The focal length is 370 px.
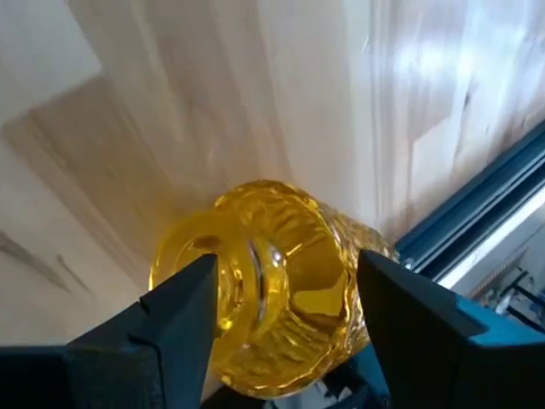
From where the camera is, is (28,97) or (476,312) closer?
(476,312)

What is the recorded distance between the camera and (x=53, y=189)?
10.8cm

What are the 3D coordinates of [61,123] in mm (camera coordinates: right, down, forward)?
(-59, -23, 100)

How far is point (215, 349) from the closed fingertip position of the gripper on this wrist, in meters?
0.03

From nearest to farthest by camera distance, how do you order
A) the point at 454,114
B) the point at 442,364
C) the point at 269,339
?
the point at 442,364, the point at 269,339, the point at 454,114

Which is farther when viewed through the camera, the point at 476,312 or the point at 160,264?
the point at 160,264

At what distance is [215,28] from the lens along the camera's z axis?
113 millimetres

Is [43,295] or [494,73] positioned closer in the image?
[43,295]

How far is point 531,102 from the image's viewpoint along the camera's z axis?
29.5 centimetres

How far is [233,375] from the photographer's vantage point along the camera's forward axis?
0.373ft

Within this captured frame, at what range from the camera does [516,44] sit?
23.2 centimetres

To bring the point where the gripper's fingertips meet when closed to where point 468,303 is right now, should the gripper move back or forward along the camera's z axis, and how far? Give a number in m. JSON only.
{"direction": "back", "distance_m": 0.036}

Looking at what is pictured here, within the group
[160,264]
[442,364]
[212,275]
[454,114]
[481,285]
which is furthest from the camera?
[481,285]

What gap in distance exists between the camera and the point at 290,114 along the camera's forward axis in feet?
0.49

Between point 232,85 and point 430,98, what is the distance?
0.13m

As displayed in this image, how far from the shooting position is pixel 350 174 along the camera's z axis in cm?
19.8

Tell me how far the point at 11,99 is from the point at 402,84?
0.16m

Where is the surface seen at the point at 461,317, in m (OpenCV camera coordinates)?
(0.034, 0.020, 0.067)

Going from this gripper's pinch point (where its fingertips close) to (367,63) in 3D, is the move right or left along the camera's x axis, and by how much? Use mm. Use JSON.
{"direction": "right", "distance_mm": 36}

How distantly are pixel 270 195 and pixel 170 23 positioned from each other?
61 millimetres

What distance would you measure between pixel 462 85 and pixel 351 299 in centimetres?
17.0

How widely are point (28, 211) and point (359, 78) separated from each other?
5.41 inches

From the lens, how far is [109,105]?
105 mm

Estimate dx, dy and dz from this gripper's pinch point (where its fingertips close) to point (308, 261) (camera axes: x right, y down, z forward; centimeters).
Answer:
(0.6, -0.1, 0.6)

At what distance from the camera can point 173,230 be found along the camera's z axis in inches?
5.53

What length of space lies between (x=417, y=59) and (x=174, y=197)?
0.439ft

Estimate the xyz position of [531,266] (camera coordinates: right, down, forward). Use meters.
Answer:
(3.571, 0.855, 5.218)
